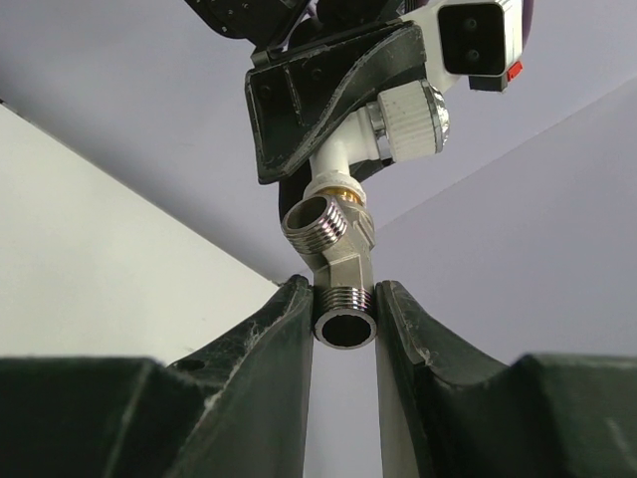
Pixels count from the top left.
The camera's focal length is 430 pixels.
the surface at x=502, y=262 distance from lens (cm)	78.8
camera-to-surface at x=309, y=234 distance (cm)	14.0
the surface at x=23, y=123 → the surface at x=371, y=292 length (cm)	73.9
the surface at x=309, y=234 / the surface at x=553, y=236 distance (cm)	74.8
